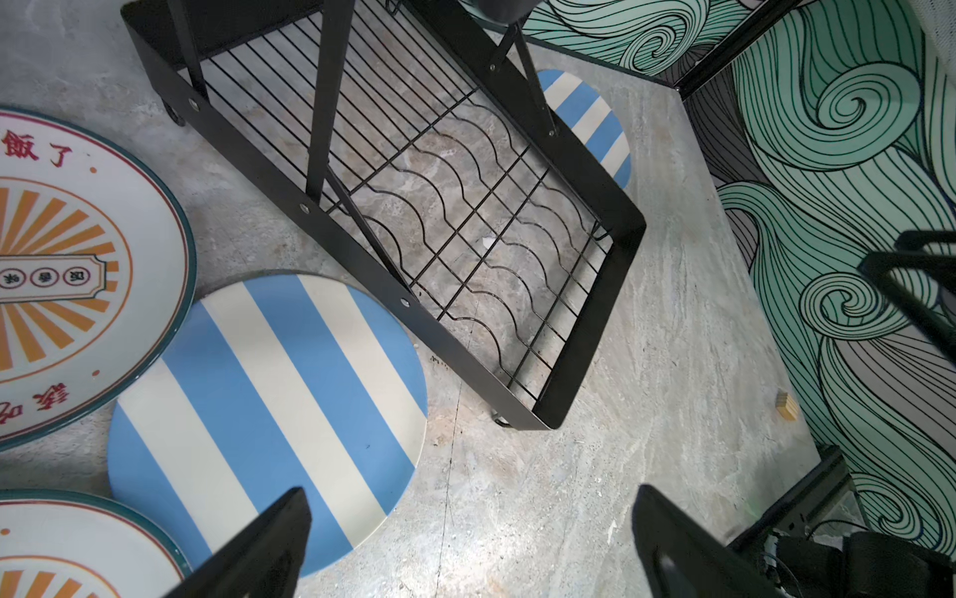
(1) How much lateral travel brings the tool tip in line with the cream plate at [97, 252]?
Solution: 24.8 centimetres left
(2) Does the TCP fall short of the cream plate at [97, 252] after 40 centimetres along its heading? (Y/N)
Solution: N
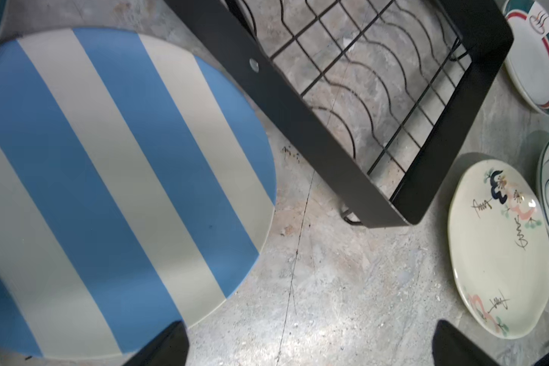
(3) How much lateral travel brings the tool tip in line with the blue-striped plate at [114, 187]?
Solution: 12.9 centimetres left
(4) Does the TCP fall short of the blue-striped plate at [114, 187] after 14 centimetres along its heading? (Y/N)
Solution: N
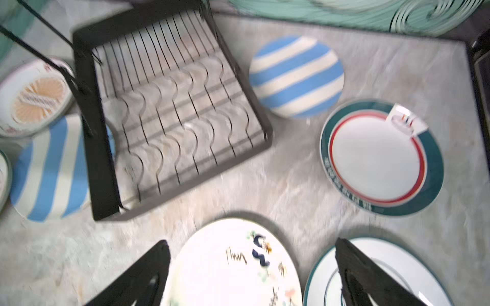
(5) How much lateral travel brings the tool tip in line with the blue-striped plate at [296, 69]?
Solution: 10.4 centimetres right
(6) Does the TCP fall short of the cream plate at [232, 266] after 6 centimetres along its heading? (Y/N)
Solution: Y
